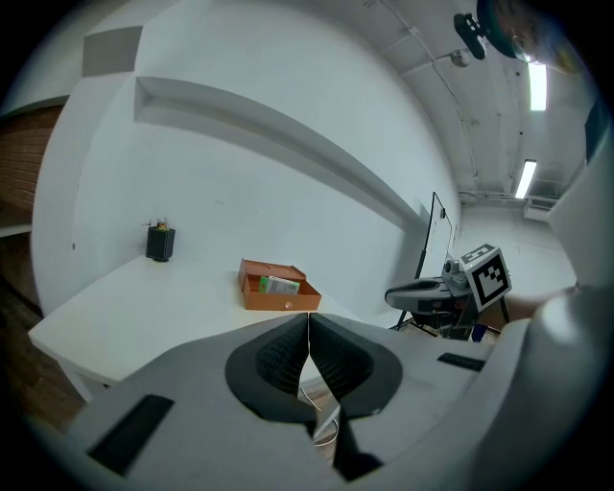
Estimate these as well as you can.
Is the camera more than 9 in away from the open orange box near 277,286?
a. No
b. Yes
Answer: b
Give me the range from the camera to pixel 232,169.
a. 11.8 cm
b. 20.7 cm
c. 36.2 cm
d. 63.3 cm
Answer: d
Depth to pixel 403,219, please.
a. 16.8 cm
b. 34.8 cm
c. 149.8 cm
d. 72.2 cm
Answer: c
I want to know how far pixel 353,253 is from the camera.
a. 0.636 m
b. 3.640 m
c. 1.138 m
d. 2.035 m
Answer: c
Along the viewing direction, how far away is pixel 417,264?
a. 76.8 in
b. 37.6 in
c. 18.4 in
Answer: a
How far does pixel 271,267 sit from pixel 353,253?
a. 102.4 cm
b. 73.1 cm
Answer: b
